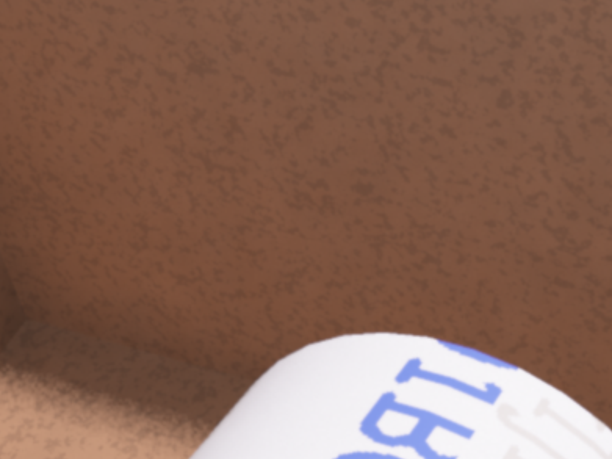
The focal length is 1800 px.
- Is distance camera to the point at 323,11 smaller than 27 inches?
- Yes.
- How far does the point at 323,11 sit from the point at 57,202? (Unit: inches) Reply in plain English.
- Approximately 4.5 inches.
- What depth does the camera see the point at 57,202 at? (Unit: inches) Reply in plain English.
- About 17.3 inches.
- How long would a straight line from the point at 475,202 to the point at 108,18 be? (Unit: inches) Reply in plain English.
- I'd say 3.4 inches.
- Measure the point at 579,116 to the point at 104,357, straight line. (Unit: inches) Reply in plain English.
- I get 6.9 inches.
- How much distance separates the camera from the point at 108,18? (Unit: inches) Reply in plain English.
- Roughly 15.1 inches from the viewpoint.
